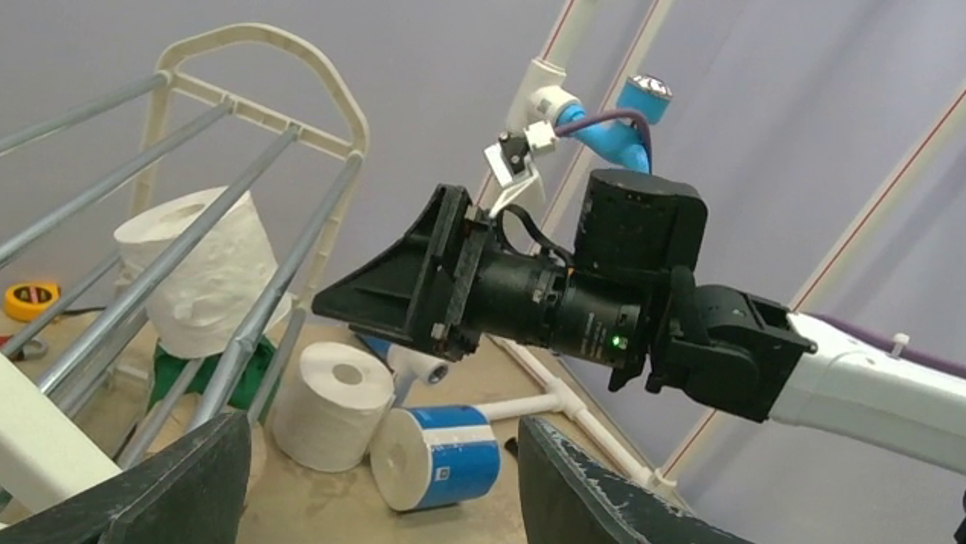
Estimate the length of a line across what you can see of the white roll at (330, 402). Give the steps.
Physical size ≈ 14.3 cm
Edge pixels: (301, 464), (357, 349)
Apparent size = √((357 - 301)² + (464 - 349)²) = 128 px
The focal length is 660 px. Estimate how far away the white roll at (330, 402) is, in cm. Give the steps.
Distance = focal length × physical size / apparent size = 660 × 14.3 / 128 = 73.7 cm
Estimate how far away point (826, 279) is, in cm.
86.8
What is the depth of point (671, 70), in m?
1.006
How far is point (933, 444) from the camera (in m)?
0.387
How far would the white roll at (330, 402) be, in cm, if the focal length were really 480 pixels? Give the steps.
Distance = focal length × physical size / apparent size = 480 × 14.3 / 128 = 53.6 cm
